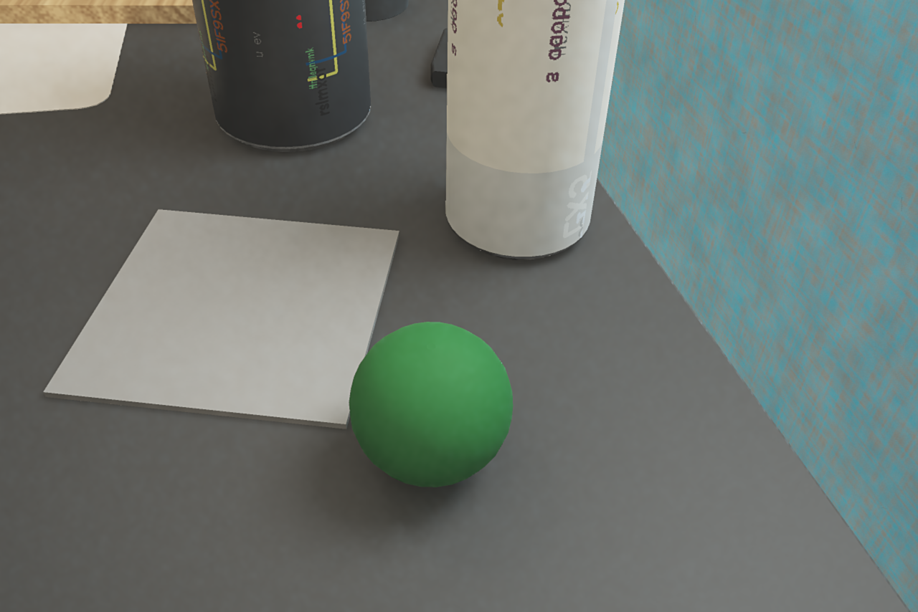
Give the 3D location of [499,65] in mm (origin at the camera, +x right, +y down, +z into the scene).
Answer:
(12, -70, 248)

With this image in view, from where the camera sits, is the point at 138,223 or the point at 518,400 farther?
the point at 138,223

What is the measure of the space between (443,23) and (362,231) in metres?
0.178

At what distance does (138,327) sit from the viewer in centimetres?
26.9

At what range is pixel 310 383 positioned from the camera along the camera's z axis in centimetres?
25.4

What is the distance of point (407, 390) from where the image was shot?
0.669 feet

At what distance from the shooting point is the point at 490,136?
0.266 metres

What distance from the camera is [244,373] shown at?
0.256 metres

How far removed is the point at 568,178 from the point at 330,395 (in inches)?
4.05

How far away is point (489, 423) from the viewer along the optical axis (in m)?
0.209

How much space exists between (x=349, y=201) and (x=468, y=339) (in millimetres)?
127

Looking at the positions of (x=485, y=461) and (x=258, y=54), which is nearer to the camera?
(x=485, y=461)

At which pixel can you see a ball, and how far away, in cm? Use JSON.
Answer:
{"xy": [431, 404], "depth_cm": 20.3}

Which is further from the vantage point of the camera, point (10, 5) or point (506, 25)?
point (10, 5)

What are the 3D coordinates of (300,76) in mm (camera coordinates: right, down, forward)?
(-60, -87, 322)

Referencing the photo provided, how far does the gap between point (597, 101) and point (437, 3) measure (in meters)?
0.222

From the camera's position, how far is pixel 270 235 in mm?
305

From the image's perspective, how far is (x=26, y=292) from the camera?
0.931 ft
